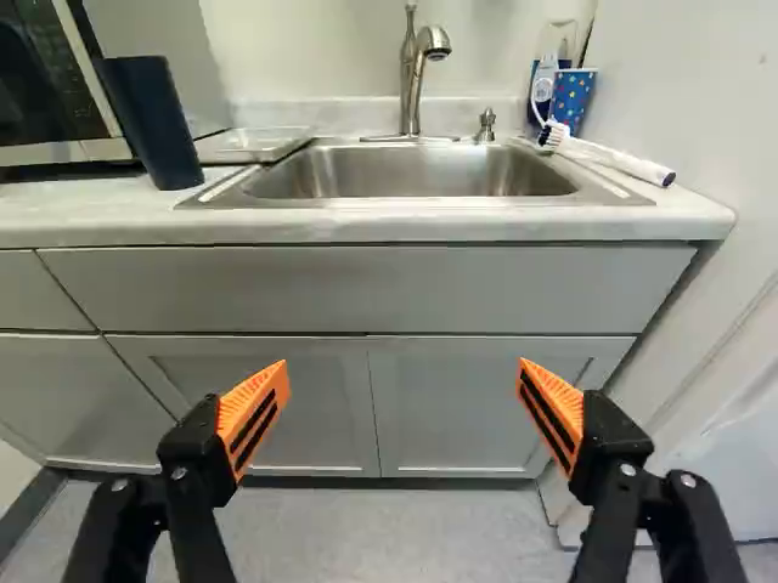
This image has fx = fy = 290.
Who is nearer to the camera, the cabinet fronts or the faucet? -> The cabinet fronts.
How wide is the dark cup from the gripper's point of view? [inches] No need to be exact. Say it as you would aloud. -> Three inches.
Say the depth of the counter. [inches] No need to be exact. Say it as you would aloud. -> Fourteen inches.
